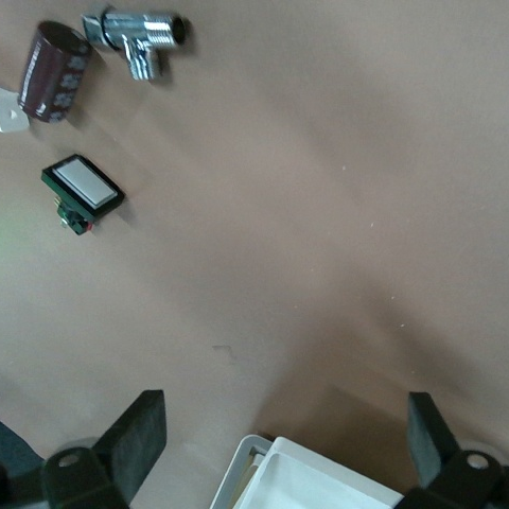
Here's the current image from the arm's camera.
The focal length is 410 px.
Input: My fingers vs the metal fitting: how far apart, left to right, in inches?
Output: Close to 3.5in to the left.
Input: lateral/vertical alignment correction for the white curved clamp
Answer in inches.
Output: Move the gripper 8.5in to the left and 6.0in up.
Input: in my own camera frame should I move up or down so I'm pointing straight at the metal fitting
Output: Up, in its own frame.
Input: How much further along its pointing direction must the tool tip go to reach the level of the white curved clamp, in inches?
Output: I'd say 6.0in.
